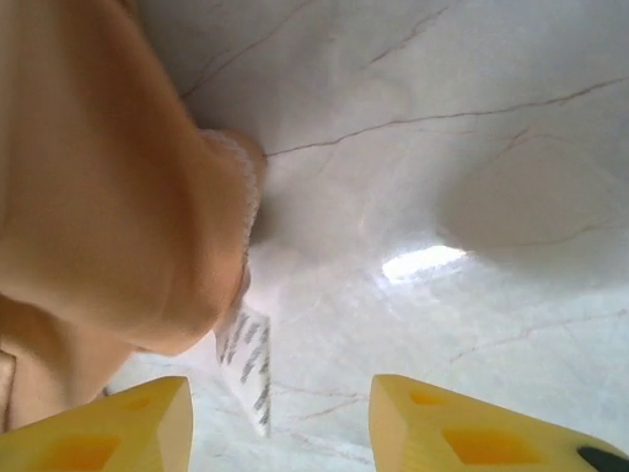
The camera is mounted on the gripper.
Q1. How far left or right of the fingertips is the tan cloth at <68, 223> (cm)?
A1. Left by 3.3 centimeters

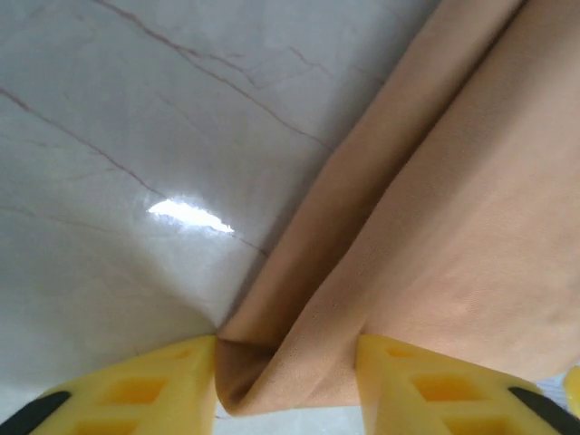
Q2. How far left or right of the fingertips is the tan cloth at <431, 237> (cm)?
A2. Right by 3.3 centimeters

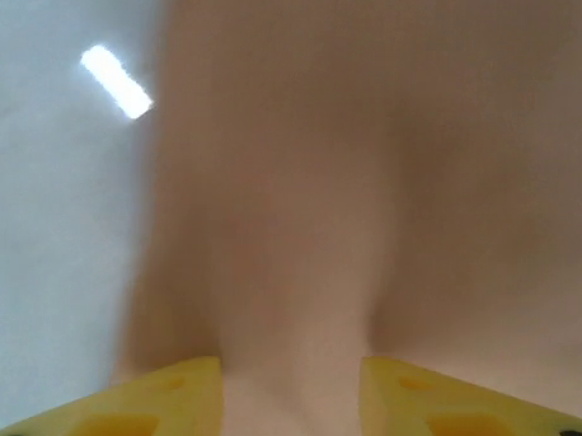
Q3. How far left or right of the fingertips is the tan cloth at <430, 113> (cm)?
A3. Right by 2.2 centimeters

